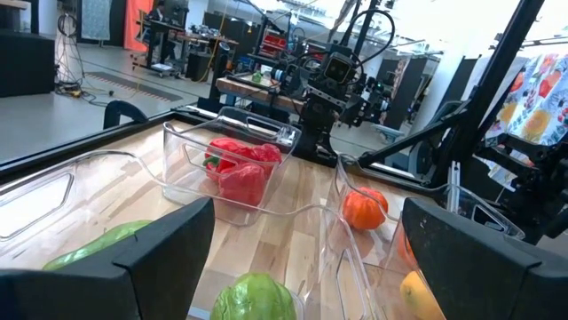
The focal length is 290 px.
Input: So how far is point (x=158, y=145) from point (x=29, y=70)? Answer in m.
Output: They're about 3.338 m apart.
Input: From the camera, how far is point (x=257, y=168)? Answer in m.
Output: 0.441 m, roughly.
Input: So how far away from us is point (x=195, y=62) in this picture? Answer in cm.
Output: Approximately 550.9 cm.
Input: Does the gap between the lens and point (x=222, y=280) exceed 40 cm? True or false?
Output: False
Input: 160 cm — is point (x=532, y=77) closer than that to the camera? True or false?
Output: False
